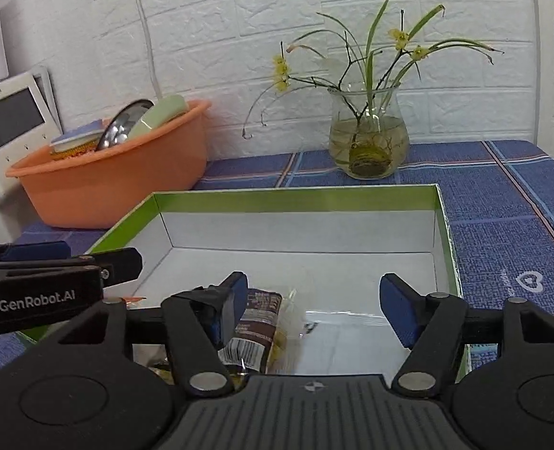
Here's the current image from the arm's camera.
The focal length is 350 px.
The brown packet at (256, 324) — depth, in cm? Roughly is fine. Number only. 22
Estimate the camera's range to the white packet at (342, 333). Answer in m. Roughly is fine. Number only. 0.24
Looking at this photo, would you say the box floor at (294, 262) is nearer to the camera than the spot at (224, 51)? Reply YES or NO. YES
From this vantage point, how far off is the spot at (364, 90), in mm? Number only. 407
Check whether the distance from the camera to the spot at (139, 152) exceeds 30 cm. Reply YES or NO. YES
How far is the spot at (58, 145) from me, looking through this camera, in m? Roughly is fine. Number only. 0.49
